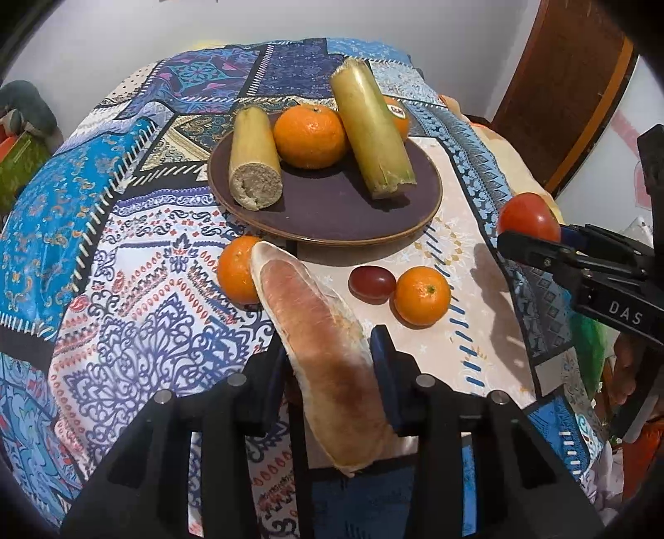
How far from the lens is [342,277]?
0.16m

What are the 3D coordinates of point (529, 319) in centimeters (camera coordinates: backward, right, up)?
(-15.8, 15.9, -4.2)

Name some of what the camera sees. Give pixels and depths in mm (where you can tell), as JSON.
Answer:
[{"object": "dark red grape", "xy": [372, 284], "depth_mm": 141}, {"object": "wooden door", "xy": [560, 104]}, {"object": "dark purple plate", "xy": [324, 207], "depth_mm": 178}, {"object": "tomato", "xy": [529, 216], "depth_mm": 120}, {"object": "patchwork blue cloth", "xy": [125, 257], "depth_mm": 140}]

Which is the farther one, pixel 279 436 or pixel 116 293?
pixel 116 293

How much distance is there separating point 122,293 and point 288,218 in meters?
0.13

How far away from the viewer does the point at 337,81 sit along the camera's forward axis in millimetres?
155

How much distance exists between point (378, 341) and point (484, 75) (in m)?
2.16

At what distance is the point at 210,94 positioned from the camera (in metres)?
0.28

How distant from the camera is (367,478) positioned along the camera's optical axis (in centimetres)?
9.2

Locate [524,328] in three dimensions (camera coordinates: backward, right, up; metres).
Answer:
(-0.153, 0.148, -0.048)

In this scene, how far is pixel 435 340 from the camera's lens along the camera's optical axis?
0.14m

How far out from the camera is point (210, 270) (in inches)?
5.74

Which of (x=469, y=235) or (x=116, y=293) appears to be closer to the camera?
(x=116, y=293)

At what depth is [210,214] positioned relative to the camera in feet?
0.55

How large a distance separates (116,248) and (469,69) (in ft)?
6.76

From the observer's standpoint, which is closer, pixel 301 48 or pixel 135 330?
pixel 135 330

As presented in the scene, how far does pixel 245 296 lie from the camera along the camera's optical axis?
127 millimetres
